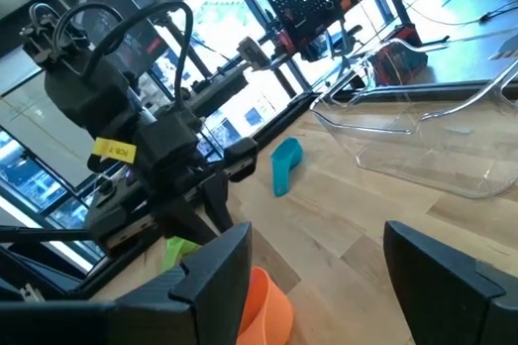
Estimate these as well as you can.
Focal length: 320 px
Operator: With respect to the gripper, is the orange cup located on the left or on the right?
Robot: left
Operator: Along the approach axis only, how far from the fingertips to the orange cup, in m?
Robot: 0.124 m
